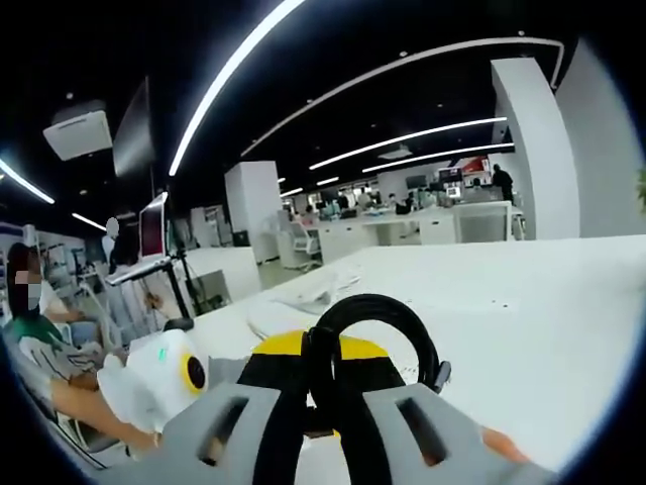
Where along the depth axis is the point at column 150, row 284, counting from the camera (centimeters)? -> I'd estimate 102.3 centimeters.
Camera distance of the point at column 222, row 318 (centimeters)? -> It's about 53.9 centimeters away.
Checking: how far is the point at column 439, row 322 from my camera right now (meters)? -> Looks like 0.338 meters.
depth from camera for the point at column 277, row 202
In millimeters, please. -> The depth is 4822 millimeters.
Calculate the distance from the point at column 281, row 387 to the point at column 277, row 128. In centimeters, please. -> It's about 390.1 centimeters.
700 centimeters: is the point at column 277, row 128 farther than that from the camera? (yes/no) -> No
